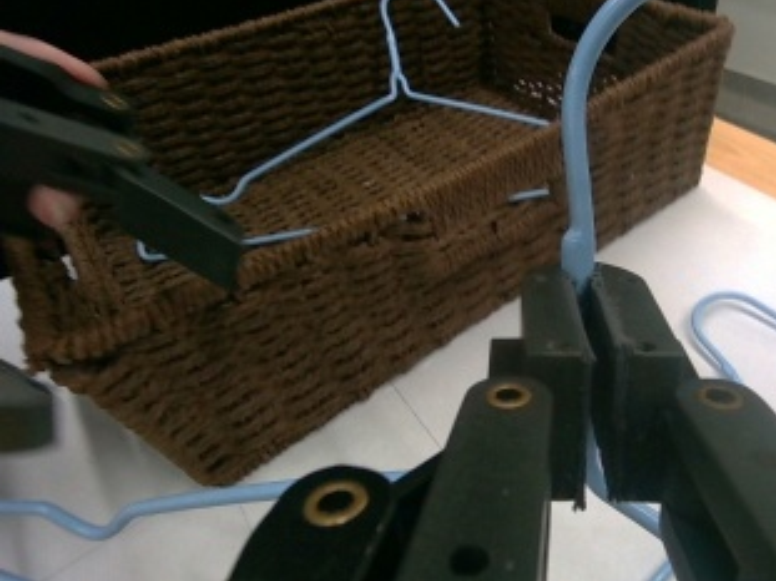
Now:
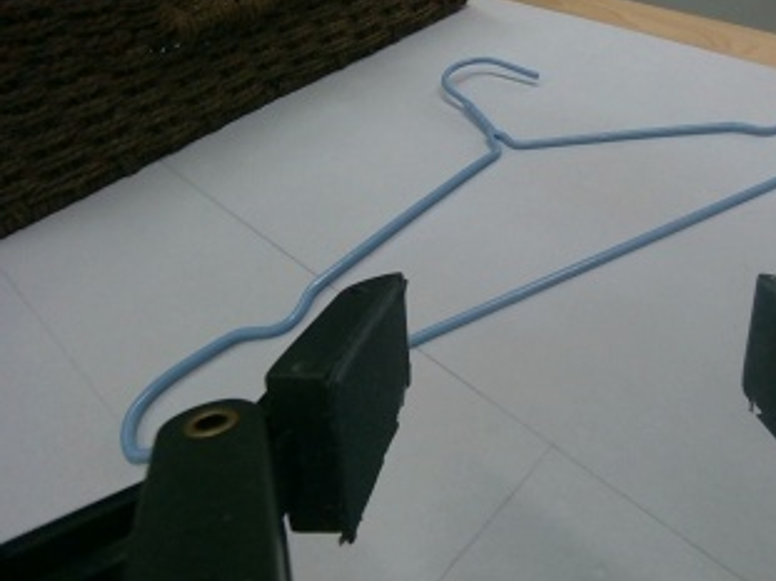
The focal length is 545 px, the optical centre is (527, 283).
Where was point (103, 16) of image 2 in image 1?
[380, 273]
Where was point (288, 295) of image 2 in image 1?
out of view
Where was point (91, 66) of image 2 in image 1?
[356, 314]
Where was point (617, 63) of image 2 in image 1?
out of view
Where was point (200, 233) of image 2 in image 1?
hidden
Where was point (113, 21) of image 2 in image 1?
[387, 275]
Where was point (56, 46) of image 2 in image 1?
[333, 306]
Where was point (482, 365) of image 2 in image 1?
out of view
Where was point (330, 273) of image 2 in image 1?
out of view
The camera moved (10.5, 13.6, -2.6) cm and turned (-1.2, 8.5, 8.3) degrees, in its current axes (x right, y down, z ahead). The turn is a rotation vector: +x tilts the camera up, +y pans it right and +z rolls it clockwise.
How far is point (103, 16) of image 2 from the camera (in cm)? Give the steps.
Same point in image 1: (380, 273)
Lens distortion: small
Corrected for the turn = (380, 273) rotated by (1.2, -8.5, -8.3) degrees = (288, 289)
Disparity in y = 289 - 16 = 273 px
Pixels from centre = 289 - 283 = 6 px
Depth = (focal length × move down - pixels from centre × move ahead) / disparity = (545 × 13.6 - 6 × (-2.6)) / 273 = (7412 - (-15.6)) / 273 = 7427.6 / 273 = 27.2 cm
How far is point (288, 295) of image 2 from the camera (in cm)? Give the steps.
Same point in image 1: out of view, so can't triangulate
Depth ≈ 24.1 cm
